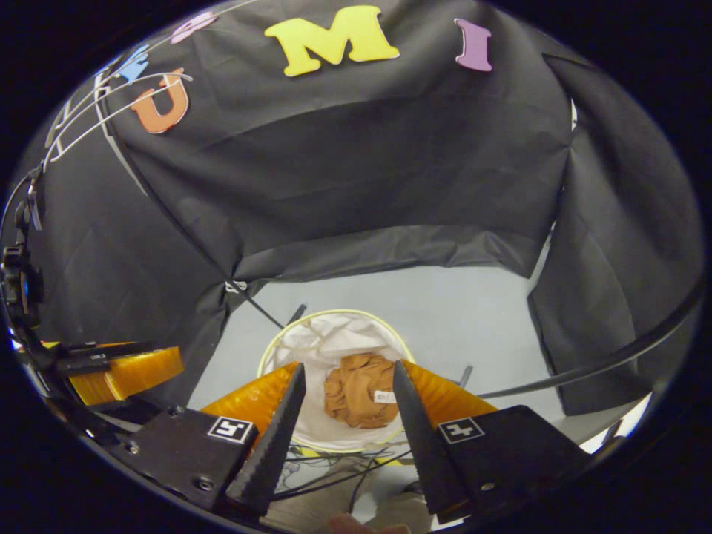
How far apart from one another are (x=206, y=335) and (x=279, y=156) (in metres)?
1.21

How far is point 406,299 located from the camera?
1.15m

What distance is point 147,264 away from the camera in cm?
74.1

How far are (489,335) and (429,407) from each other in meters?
1.02

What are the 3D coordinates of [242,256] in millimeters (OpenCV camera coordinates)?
(-536, -57, 1041)

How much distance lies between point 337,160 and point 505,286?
1.00 metres

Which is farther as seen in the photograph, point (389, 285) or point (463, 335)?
point (389, 285)

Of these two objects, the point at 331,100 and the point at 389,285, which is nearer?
the point at 331,100

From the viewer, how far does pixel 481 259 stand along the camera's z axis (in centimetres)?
110.2

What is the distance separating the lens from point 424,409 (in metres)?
0.09

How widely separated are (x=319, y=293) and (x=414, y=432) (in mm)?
1226

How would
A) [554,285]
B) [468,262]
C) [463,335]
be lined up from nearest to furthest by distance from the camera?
[554,285] → [463,335] → [468,262]

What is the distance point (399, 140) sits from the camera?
683 mm

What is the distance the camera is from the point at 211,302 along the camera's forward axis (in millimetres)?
1100

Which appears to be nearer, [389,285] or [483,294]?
[483,294]

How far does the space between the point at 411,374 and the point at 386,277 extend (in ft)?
3.77

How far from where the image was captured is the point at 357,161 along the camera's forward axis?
75.2 centimetres

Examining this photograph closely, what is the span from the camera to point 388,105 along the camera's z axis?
571mm

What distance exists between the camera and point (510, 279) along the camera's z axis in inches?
40.94

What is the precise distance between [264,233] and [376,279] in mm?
635

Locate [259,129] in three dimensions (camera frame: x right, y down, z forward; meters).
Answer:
(-0.304, -0.503, 0.596)

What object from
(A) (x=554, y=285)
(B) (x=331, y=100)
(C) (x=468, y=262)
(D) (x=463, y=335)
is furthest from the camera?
(C) (x=468, y=262)

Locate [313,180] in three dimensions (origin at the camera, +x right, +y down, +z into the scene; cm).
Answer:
(-15.3, -35.7, 80.5)
